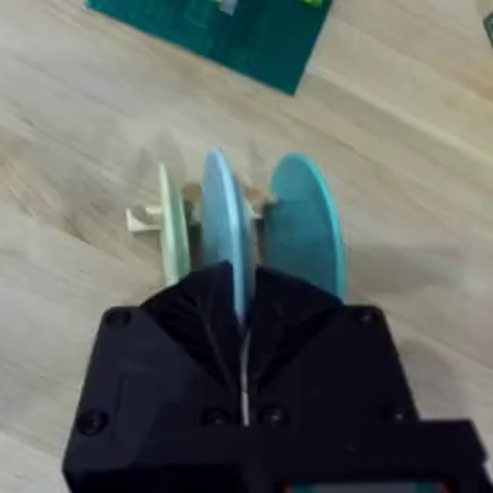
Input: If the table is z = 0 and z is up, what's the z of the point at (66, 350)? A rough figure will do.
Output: Its height is 0 in.
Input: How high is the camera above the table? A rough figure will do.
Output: It's 14 in up.
